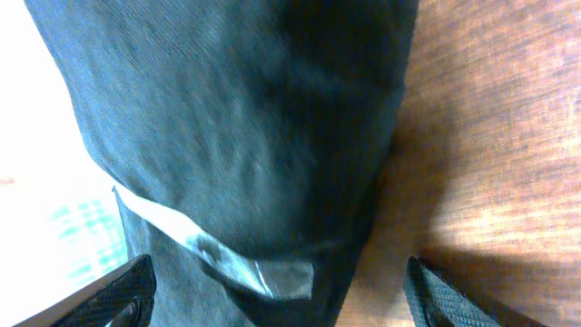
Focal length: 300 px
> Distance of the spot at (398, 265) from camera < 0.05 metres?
No.
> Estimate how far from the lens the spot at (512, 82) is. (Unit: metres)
~0.073 metres.
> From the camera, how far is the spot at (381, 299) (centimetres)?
~11.0 centimetres.
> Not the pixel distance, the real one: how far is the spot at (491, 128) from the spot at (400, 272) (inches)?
~2.2 inches.
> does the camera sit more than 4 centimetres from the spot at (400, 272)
Yes.
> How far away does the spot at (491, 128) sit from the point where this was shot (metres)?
~0.078 metres.
